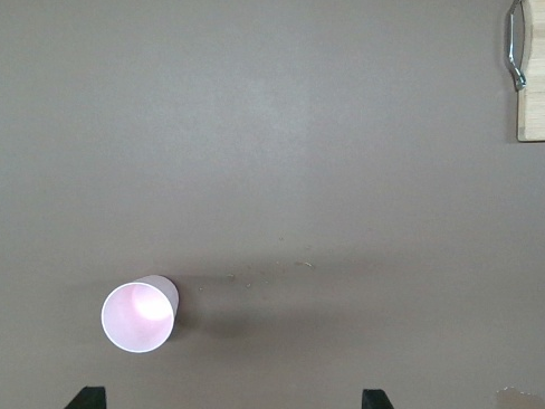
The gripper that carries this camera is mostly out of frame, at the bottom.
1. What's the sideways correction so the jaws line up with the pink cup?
About 14.3 centimeters to the left.
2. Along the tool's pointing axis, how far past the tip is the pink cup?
36.7 centimeters ahead.
